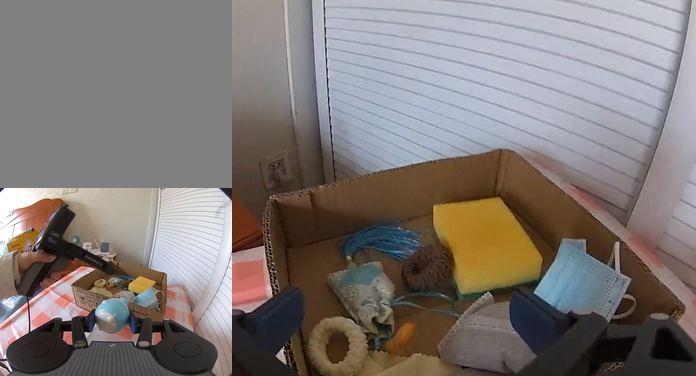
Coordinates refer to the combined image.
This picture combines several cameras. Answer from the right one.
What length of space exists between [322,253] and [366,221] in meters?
0.052

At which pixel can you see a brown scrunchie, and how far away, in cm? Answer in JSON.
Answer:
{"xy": [427, 266], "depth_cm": 27.0}

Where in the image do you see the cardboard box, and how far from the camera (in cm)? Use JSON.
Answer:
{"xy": [644, 272], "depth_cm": 24.1}

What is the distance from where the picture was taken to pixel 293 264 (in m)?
0.286

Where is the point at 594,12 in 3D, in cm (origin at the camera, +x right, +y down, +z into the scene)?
(16.5, -21.3, 38.3)

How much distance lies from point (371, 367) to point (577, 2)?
440 millimetres

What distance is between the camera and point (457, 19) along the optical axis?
50.8cm

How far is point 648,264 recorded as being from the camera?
355 millimetres

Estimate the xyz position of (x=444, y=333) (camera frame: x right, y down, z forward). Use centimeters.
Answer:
(-1.2, 10.5, 24.5)

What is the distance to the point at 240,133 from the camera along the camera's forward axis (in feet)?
2.356

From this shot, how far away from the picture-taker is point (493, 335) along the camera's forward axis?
218 mm

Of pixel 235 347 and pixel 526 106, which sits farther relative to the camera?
pixel 526 106

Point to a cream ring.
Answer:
(338, 346)

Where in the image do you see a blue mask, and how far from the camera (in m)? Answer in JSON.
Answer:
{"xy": [580, 283], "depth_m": 0.241}

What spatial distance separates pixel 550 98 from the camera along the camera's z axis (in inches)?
18.58

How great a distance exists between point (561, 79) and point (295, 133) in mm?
681

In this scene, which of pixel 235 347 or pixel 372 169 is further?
pixel 372 169

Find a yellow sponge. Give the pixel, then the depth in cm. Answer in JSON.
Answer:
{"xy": [484, 245], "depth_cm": 29.0}

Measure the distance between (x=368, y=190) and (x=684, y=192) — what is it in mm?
346

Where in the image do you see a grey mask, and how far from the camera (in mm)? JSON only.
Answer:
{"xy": [484, 338], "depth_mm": 219}

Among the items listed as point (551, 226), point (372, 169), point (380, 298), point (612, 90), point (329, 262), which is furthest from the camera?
point (372, 169)

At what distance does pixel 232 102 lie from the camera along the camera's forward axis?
670mm

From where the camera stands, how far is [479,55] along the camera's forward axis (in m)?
0.514
